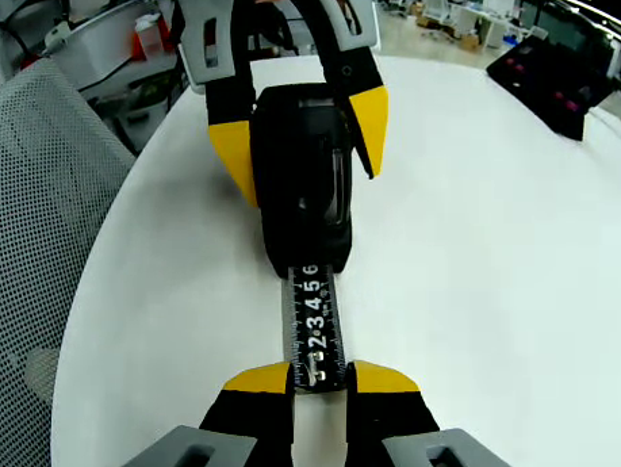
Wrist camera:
**Question:** So how far away from us is the black tape measure case at pixel column 305, row 191 in this picture? Tell me briefly.
**Answer:** 5.0 in or so.

**Question:** Identify whichever of the point at column 213, row 167 and the point at column 401, row 335 lies farther from the camera. Tell me briefly.
**Answer:** The point at column 213, row 167 is further.

**Question:** Looking at this photo, what's the depth of the point at column 219, row 23? Tell me briefly.
**Answer:** Its depth is about 4.3 in.

